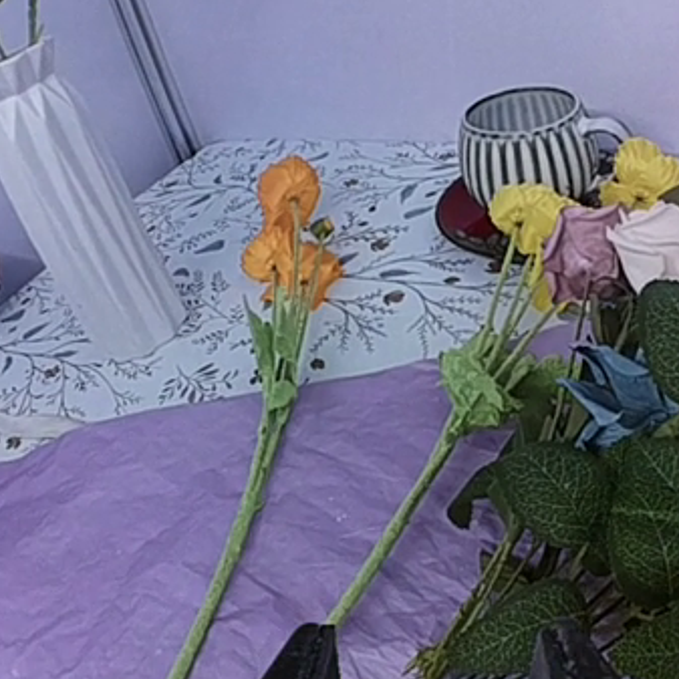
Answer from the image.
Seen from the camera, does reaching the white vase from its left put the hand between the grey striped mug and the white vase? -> no
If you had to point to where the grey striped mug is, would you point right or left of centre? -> right
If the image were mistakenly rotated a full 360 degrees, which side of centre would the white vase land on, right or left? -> left
